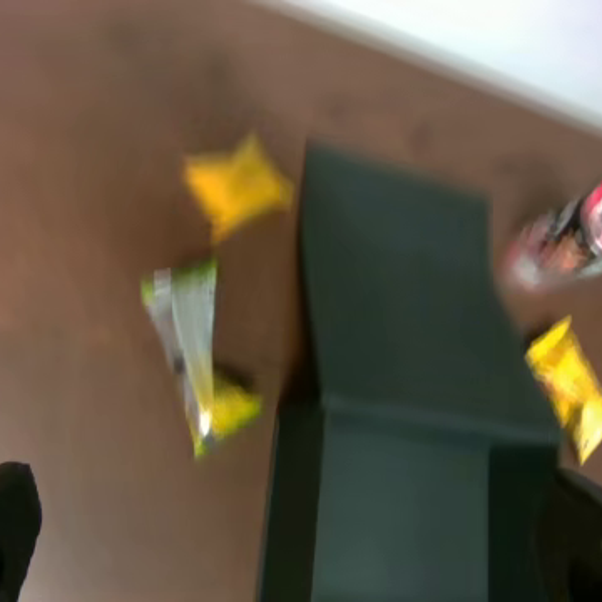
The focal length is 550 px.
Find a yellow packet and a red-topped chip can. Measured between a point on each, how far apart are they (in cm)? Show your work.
Yellow packet: at (586, 412), depth ≈ 48.2 cm
Red-topped chip can: at (589, 239), depth ≈ 45.1 cm
Difference in the image plane ≈ 15.1 cm
Depth difference = 48.2 − 45.1 = 3.1 cm
Distance = √(difference in the image plane² + depth difference²) = √(15.1² + 3.1²) = 15.4 cm
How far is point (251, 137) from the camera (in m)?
0.461
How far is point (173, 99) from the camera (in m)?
0.443
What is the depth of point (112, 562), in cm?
34.5
